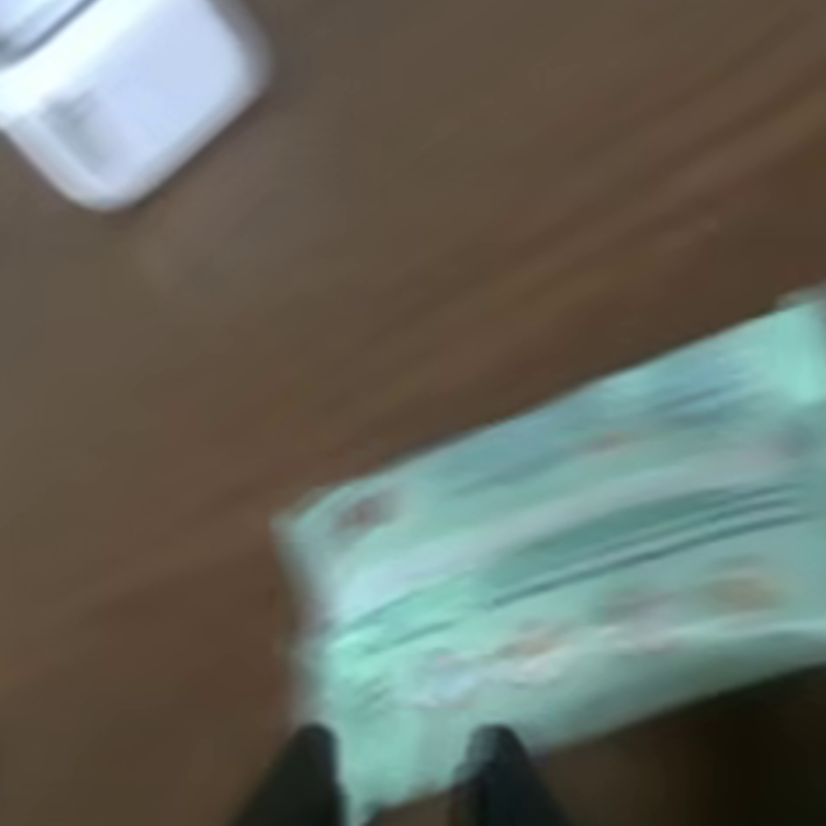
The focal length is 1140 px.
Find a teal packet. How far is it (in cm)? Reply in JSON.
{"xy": [649, 547], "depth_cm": 20.2}
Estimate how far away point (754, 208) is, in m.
0.273
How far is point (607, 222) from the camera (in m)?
0.296
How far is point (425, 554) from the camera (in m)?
0.225
